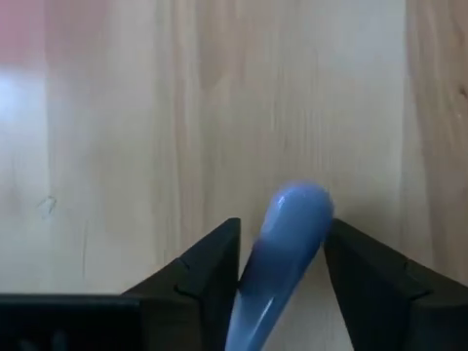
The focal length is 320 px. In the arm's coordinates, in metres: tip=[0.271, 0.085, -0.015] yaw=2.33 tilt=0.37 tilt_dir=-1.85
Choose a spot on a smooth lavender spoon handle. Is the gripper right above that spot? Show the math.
Smooth lavender spoon handle: at (299, 214)
Where the gripper would land: (288, 233)
Offset right in the image ≈ 0.006 m
Offset up in the image ≈ 0.011 m
Image right, in the arm's axes = (cos(yaw), sin(yaw)) = (cos(2.33), sin(2.33)) = (-0.688, 0.725)
Image up, in the arm's axes = (-sin(yaw), cos(yaw)) = (-0.725, -0.688)
Move = offset right × image right + offset up × image up = 0.006 × (-0.688, 0.725) + 0.011 × (-0.725, -0.688) = (-0.012, -0.003) m
Goal = tip + move = (0.271, 0.085) + (-0.012, -0.003) = (0.259, 0.082) m
Distance to move = √((-0.012)² + (-0.003)²) = 0.012 m
Lined up (within 0.02 m)? 0.012 < 0.02, so yes
